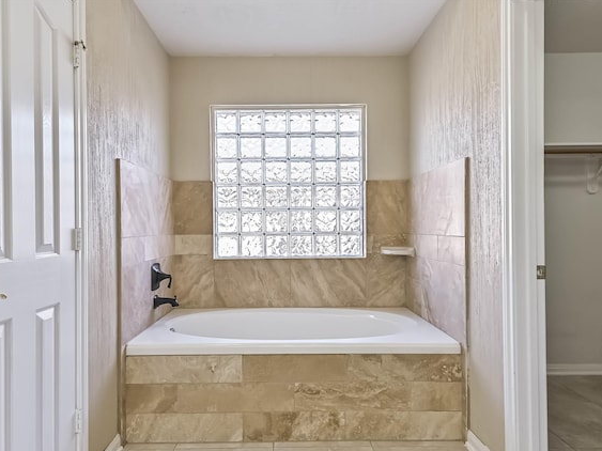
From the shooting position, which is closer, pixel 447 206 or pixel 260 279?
pixel 447 206

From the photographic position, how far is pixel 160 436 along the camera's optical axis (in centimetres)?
229

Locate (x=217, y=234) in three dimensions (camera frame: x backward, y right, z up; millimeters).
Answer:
(-3446, -632, -69)

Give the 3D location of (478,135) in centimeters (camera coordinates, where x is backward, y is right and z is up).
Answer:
(-220, 84, 43)

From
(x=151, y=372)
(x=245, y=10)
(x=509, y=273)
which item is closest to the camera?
(x=509, y=273)

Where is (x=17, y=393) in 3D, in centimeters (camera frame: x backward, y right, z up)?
(-140, -89, -53)

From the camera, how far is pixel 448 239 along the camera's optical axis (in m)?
2.58

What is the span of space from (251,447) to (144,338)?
789 millimetres

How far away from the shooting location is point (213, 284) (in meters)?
3.40

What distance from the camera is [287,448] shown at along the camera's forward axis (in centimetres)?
226

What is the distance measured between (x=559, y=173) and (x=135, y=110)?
3005 millimetres

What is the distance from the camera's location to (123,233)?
7.60 feet

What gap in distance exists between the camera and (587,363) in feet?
11.4

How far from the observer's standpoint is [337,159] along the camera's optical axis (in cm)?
349

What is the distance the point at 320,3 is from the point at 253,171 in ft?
4.21

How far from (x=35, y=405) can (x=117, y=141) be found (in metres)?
1.28

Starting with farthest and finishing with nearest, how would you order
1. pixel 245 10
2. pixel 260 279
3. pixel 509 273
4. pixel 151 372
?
pixel 260 279
pixel 245 10
pixel 151 372
pixel 509 273

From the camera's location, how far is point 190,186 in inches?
134

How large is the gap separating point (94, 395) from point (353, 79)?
270 centimetres

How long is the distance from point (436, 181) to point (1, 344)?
232cm

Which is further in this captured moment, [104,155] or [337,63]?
[337,63]

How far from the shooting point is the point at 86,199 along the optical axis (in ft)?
6.18
